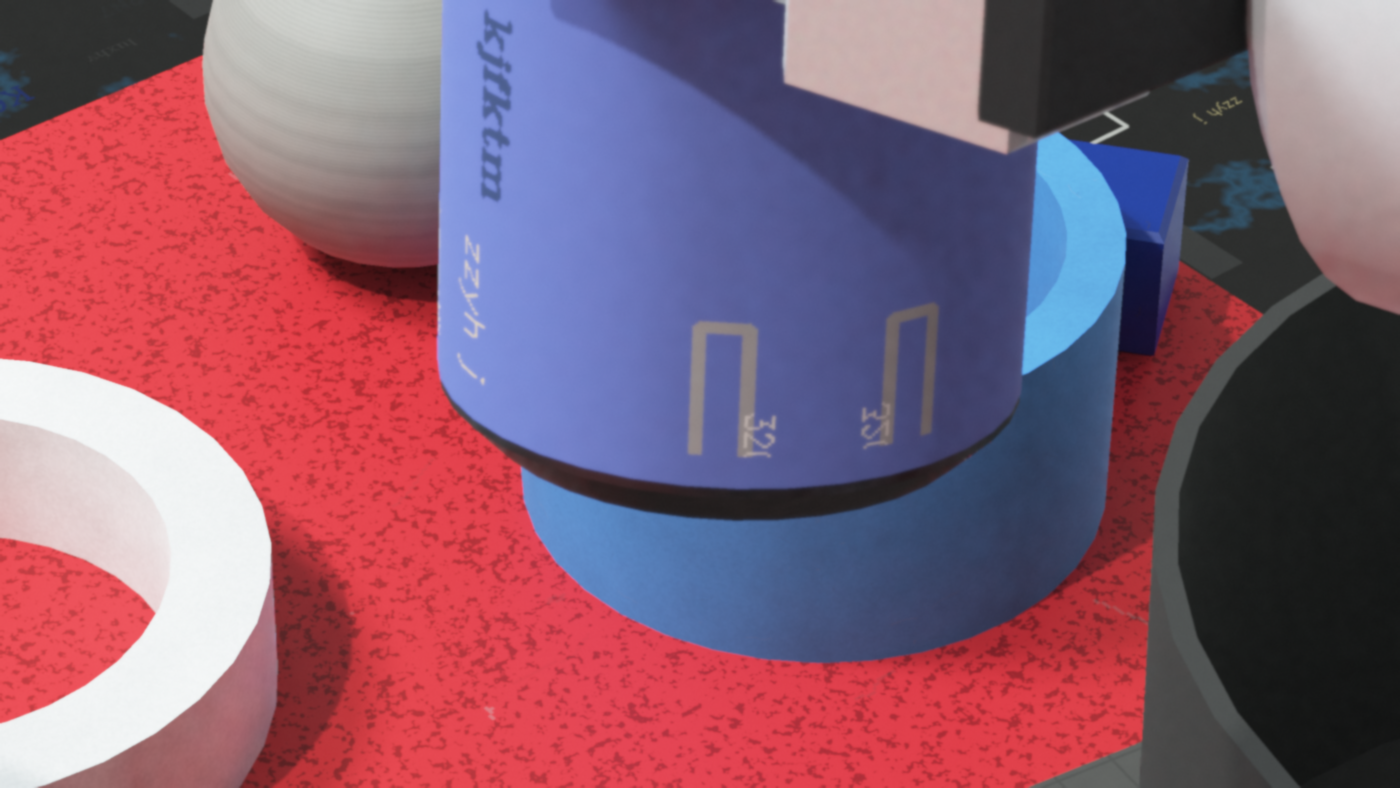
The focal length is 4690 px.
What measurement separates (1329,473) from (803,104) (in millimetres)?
281

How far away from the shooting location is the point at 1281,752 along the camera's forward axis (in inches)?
26.83

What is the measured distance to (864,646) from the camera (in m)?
0.72

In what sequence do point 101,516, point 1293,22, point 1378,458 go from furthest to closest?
point 101,516, point 1378,458, point 1293,22

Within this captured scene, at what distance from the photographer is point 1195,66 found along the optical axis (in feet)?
1.12

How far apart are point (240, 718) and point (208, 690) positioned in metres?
0.01

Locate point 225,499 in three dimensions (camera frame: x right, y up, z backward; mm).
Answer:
(-72, -16, -710)

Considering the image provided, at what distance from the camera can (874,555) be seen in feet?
2.32

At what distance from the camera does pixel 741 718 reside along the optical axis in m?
0.71

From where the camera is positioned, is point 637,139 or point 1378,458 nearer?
point 637,139

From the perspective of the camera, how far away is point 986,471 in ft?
2.31

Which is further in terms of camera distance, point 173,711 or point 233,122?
point 233,122

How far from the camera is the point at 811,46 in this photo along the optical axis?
1.137ft

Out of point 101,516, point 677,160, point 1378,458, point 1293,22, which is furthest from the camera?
point 101,516

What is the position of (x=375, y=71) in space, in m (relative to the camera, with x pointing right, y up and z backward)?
(-0.052, 0.052, -0.754)

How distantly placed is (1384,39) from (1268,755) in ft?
0.79

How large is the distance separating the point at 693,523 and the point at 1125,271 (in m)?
0.10

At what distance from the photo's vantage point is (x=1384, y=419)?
658 mm

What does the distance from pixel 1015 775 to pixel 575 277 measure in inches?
12.27

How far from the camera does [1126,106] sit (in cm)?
226.4

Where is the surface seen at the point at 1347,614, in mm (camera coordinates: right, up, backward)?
(93, -32, -677)

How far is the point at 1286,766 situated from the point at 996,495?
6.1 cm
